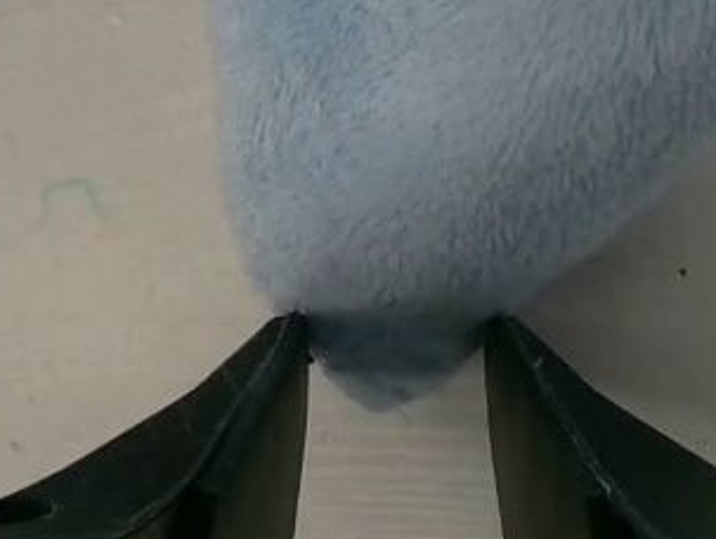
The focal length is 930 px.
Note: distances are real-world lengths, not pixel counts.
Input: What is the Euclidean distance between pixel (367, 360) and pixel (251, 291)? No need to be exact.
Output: 23 mm.
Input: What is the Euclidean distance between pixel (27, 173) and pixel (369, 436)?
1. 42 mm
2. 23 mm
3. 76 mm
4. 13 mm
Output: 3
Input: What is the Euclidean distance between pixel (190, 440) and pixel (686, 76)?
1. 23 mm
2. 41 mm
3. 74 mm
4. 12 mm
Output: 3
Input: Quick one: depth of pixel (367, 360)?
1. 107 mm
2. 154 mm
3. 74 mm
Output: 2
